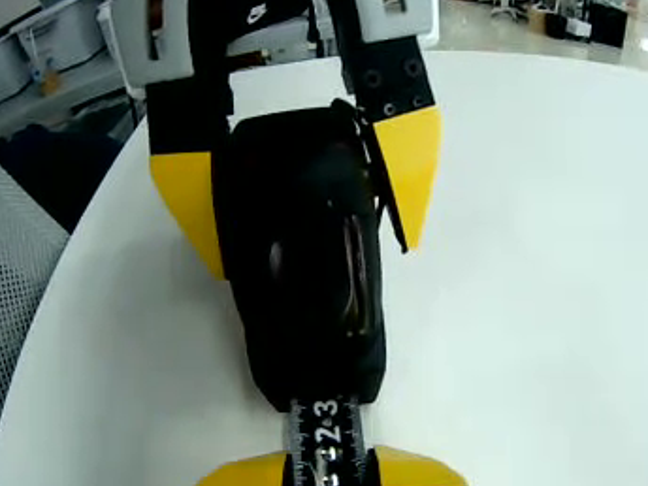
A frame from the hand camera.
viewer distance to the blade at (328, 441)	10.8cm.
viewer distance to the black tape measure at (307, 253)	10.9cm.
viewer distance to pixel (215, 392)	14.5cm.
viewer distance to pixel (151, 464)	12.3cm.
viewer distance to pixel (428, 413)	13.0cm.
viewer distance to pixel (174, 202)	12.1cm.
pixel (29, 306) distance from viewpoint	20.5cm.
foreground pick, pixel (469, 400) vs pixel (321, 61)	Pixel (469, 400).
